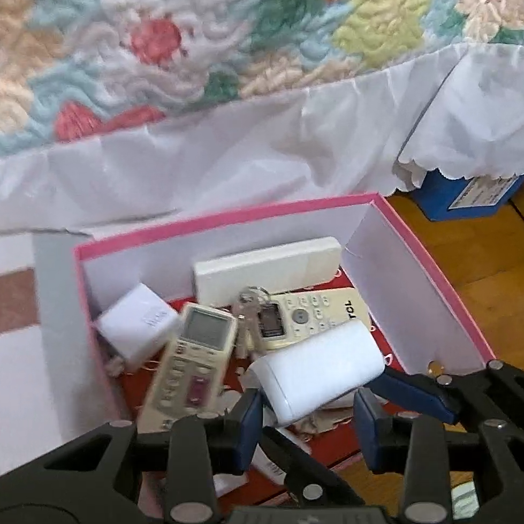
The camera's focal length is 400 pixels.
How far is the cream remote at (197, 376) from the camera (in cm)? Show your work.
Actual size ≈ 5.3 cm
Endpoints: (160, 362), (222, 387)
Size in the image = √((222 − 160)² + (387 − 362)²) = 67 px
Depth = focal length × actual size ÷ size in the image = 400 × 5.3 ÷ 67 = 31.6 cm
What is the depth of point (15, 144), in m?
0.271
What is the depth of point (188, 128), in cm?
34.4
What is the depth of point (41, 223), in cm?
33.9
